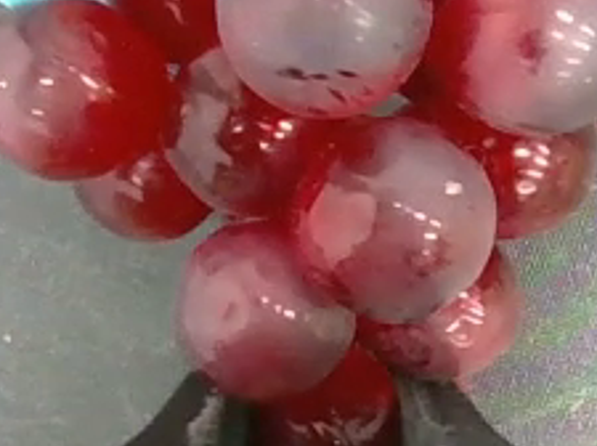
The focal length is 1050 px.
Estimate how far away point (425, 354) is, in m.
0.123
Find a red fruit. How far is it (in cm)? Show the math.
Location: (70, 83)
Edge pixels: (41, 4), (97, 173)
Size in pixels = √((97 - 41)² + (173 - 4)²) = 178 px
Actual size ≈ 1.9 cm
Depth = focal length · actual size / size in pixels = 1050 · 1.9 / 178 = 11.2 cm
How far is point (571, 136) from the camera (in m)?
0.113
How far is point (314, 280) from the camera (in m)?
0.112
